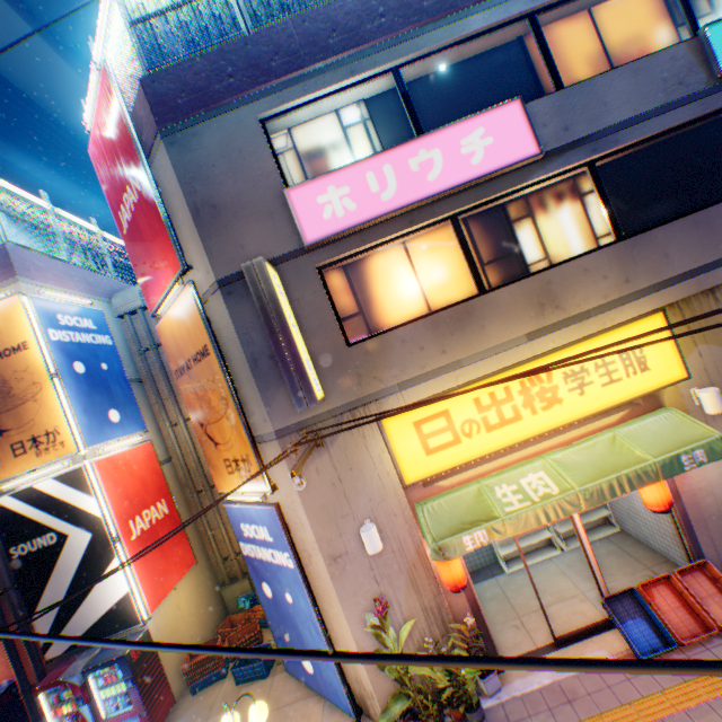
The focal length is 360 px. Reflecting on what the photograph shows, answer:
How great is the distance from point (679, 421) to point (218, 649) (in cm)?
782

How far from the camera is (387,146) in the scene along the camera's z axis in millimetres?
7348

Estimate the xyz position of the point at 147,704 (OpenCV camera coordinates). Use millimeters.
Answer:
(-5024, 8073, 8484)

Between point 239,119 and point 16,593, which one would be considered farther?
point 16,593

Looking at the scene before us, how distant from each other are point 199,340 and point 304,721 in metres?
8.09

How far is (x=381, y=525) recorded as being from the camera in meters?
6.62

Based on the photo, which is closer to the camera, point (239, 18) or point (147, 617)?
point (239, 18)

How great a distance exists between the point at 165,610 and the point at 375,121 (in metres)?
13.4

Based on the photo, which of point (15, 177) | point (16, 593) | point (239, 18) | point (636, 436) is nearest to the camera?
point (636, 436)

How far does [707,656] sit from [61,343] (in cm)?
1533

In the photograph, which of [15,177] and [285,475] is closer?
[285,475]

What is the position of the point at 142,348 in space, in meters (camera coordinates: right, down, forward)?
(-7.67, -0.46, 12.68)

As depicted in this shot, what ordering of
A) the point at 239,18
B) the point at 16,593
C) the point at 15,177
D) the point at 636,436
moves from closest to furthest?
the point at 636,436
the point at 239,18
the point at 16,593
the point at 15,177

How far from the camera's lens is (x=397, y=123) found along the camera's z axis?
7348 millimetres

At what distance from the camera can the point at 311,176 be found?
732 centimetres

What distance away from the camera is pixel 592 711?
565 centimetres

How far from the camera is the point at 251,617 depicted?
1118 centimetres

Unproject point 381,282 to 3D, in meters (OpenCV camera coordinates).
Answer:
(0.42, -1.58, 7.29)

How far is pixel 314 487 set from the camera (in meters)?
6.64

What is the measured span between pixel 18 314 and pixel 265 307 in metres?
8.04

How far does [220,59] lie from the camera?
6.71m

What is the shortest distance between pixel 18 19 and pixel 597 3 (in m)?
20.9

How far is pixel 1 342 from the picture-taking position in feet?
30.4
